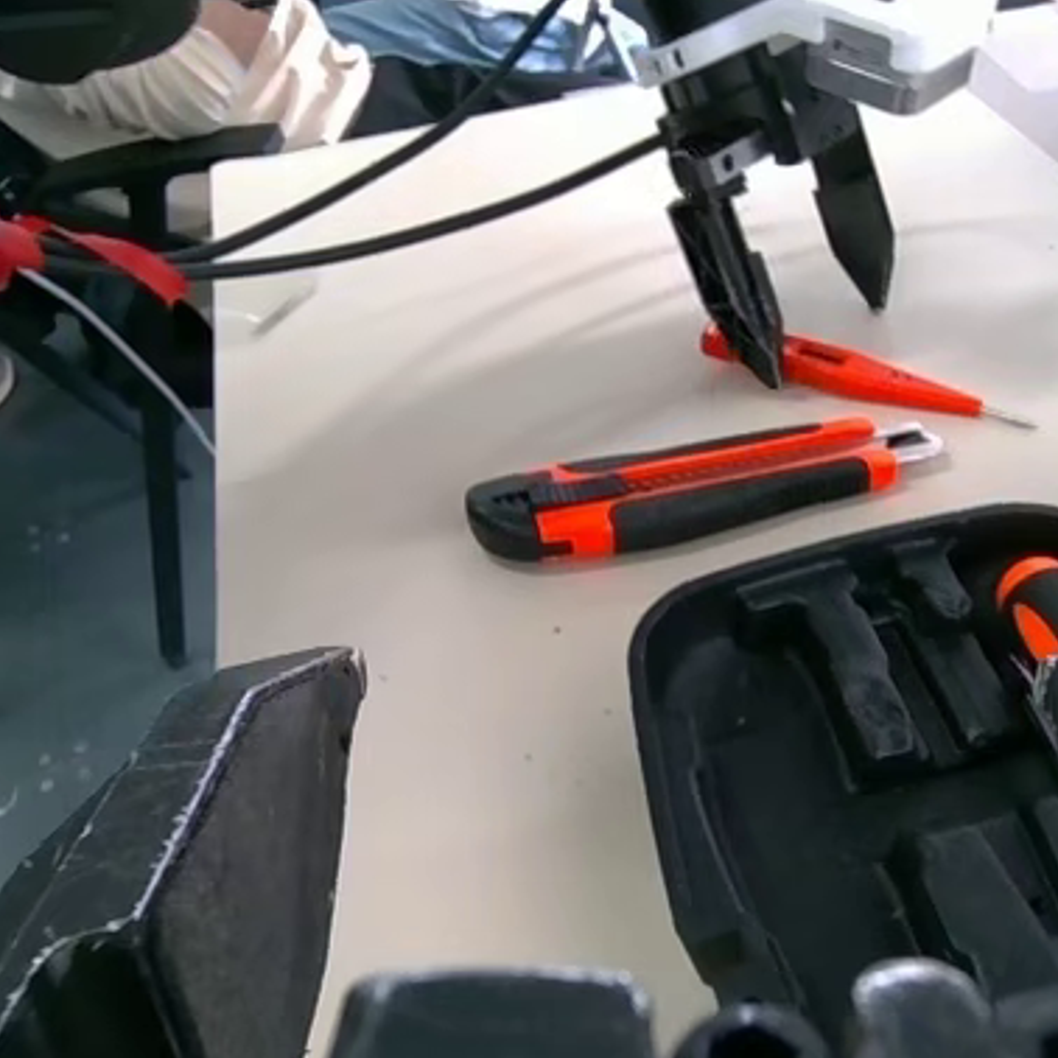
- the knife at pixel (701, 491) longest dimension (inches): 6.0
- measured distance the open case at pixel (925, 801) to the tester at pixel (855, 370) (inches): 7.2
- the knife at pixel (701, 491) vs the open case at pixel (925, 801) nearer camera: open case
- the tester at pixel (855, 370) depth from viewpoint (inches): 15.5
